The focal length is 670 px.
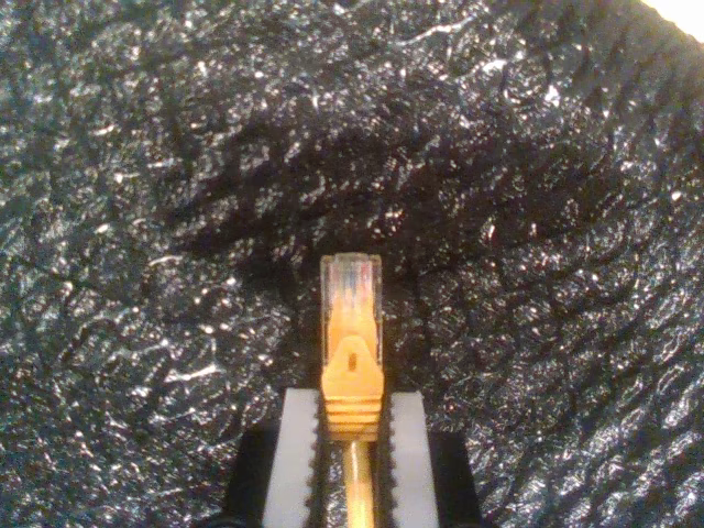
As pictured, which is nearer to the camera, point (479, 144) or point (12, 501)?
point (479, 144)

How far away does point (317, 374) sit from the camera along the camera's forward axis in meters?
0.149

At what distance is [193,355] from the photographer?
0.147 metres

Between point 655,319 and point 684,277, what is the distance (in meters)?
0.011

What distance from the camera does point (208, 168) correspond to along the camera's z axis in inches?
5.32

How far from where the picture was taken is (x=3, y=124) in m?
0.132

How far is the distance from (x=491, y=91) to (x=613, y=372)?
0.068 metres

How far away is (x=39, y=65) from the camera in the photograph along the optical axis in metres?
0.129

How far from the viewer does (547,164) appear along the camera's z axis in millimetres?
137

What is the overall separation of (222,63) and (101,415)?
0.082 meters

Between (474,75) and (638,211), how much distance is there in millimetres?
45

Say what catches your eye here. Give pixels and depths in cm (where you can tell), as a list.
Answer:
- black mat (131, 165): 13.5 cm
- cable (352, 362)

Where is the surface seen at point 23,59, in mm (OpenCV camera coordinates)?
(-64, -39, 129)

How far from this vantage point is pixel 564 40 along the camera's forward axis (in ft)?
0.430

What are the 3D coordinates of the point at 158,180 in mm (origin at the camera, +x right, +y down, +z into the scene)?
(-41, -16, 136)

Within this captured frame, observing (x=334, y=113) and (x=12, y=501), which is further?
(x=12, y=501)

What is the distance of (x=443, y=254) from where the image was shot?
14.2 centimetres
